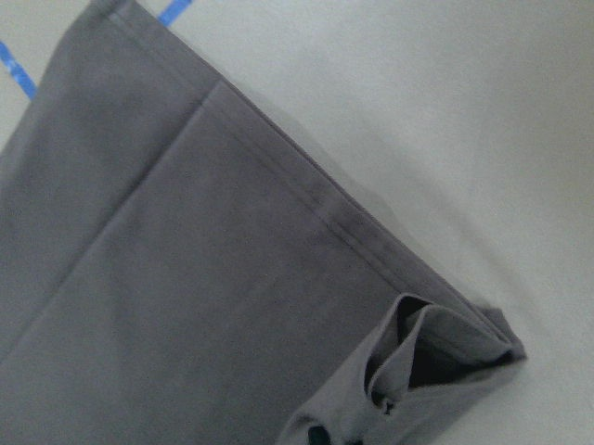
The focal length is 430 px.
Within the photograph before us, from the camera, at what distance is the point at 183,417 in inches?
10.52

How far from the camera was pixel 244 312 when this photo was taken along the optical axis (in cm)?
26.0

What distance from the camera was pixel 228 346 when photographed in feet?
0.86

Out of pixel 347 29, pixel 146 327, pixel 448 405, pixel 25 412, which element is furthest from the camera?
pixel 25 412

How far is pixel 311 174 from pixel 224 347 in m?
0.12

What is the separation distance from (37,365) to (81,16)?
0.24 metres

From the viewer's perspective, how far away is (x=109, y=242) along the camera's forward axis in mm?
282

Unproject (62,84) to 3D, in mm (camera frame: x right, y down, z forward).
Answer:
(-159, -92, 289)

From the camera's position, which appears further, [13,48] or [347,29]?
[13,48]

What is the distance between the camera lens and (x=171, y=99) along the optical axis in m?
0.27

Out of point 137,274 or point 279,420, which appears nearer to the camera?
point 279,420

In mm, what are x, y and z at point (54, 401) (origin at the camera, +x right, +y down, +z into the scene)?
(-166, 123, 291)

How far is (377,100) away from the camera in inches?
9.85

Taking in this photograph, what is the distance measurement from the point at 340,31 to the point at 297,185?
3.72 inches

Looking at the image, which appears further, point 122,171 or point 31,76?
point 31,76

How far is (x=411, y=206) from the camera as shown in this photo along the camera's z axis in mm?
247

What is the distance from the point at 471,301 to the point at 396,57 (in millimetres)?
146

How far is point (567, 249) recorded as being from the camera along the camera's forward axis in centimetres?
23.1

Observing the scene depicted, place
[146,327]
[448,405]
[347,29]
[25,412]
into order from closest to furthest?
1. [448,405]
2. [347,29]
3. [146,327]
4. [25,412]

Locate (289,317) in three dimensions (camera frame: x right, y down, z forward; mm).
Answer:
(-5, 57, 253)

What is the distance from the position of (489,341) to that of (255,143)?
0.17 m

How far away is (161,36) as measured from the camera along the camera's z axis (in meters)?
0.28

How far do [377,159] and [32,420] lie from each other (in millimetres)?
291
